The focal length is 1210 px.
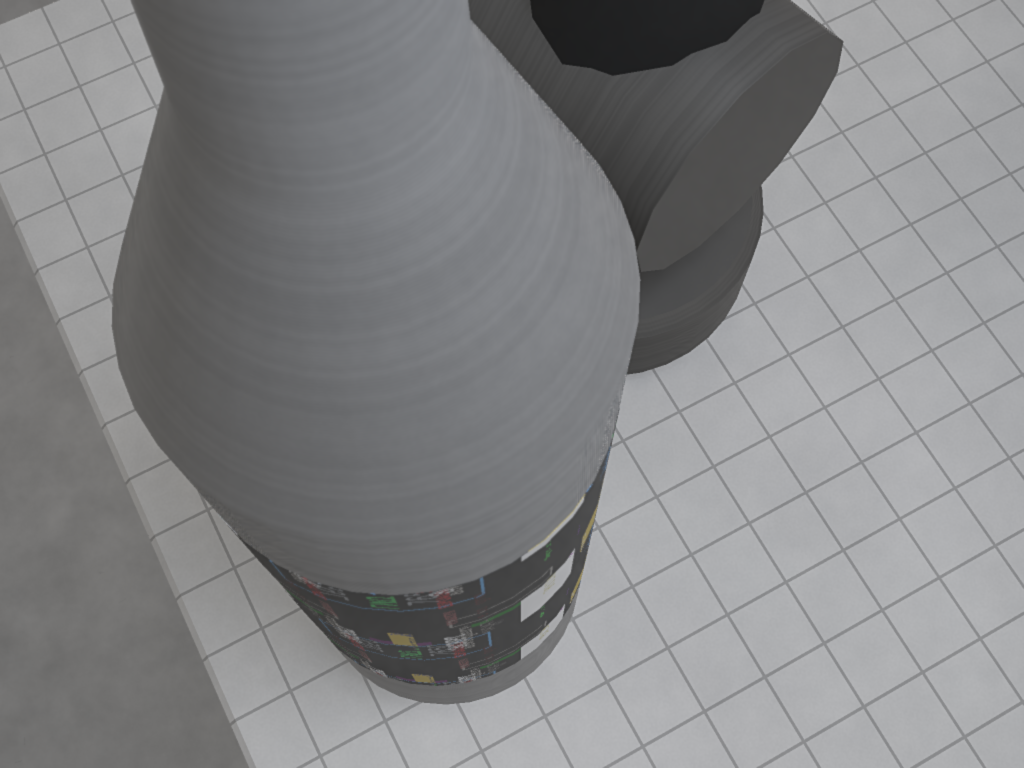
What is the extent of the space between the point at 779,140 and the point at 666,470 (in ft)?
0.347

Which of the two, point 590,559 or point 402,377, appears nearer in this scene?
point 402,377

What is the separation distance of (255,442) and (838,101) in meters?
0.308

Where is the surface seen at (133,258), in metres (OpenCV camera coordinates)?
(-0.048, -0.016, 0.152)

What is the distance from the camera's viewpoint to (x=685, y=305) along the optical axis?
33.9cm

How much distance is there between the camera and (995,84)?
40.6cm

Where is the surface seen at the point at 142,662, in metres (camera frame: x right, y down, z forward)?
(-0.379, 0.285, 1.237)

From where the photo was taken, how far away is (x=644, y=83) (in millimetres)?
258

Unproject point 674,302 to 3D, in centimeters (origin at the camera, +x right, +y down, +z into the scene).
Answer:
(4.6, -2.3, 33.9)

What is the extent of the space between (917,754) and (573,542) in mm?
159

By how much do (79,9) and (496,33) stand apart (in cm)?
21.3

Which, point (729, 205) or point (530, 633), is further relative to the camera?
point (729, 205)

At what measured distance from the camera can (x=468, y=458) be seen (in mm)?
153

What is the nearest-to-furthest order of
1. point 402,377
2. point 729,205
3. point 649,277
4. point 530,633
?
1. point 402,377
2. point 530,633
3. point 729,205
4. point 649,277

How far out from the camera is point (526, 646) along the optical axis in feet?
0.937

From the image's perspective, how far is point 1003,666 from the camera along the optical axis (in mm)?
336

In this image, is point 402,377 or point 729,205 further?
point 729,205

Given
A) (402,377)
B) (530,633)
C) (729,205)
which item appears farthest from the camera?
(729,205)

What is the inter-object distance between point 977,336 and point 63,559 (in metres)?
1.113

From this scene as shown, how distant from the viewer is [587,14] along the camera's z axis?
0.819 ft

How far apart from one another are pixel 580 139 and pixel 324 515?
0.455 ft

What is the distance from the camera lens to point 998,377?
0.368m

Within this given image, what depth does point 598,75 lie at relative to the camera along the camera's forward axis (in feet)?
0.859
